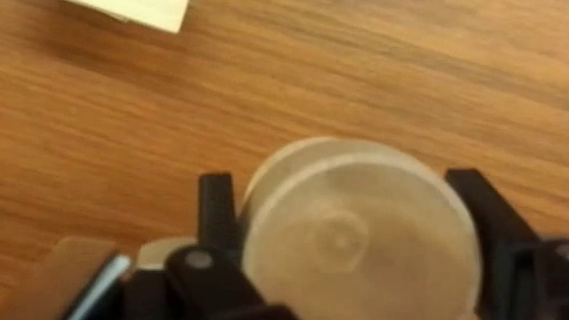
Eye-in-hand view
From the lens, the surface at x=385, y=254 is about 14.8 cm away.
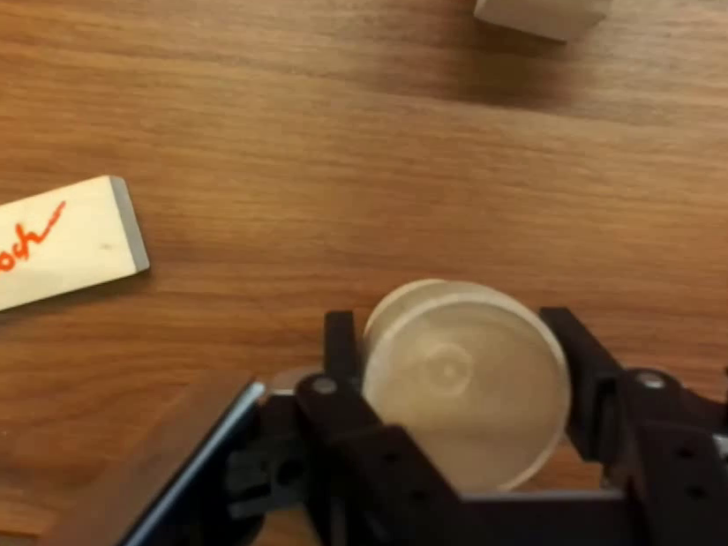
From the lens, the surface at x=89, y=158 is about 20.2 cm away.
